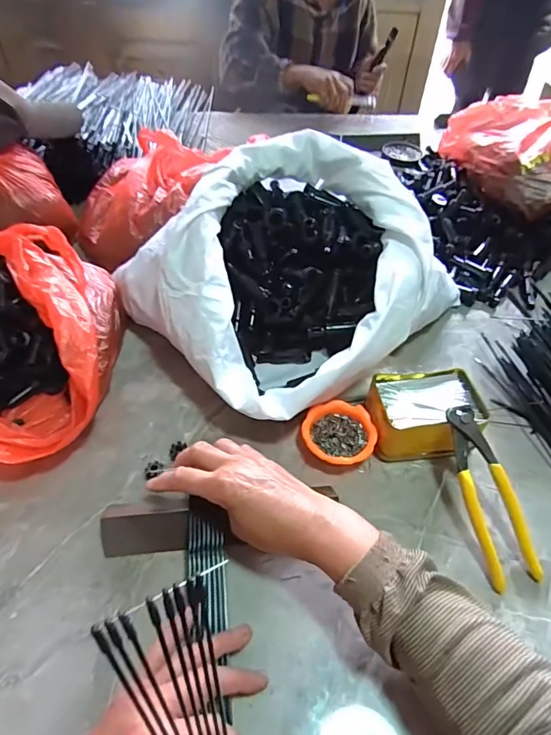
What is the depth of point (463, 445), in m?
0.428
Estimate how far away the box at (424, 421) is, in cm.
50.1
